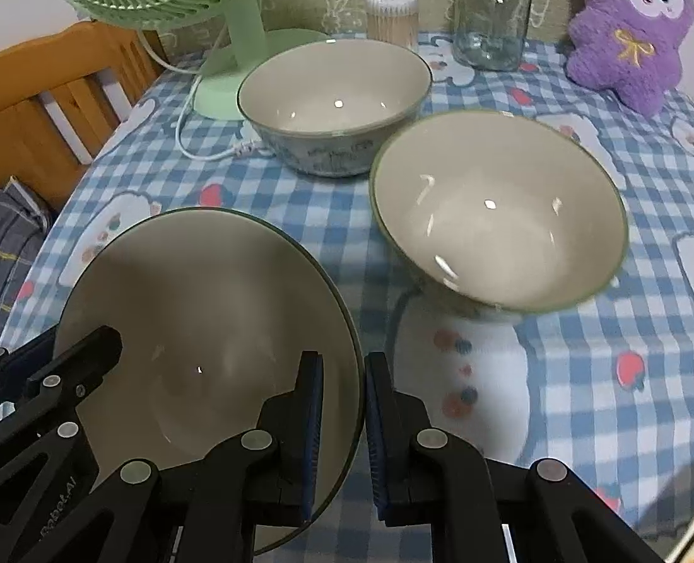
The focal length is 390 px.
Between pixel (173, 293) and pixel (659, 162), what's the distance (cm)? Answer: I get 39.5cm.
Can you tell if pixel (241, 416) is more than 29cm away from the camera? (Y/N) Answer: N.
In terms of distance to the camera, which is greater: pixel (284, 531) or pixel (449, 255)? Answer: Pixel (449, 255), it's more distant.
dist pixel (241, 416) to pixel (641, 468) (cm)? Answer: ~21.2cm
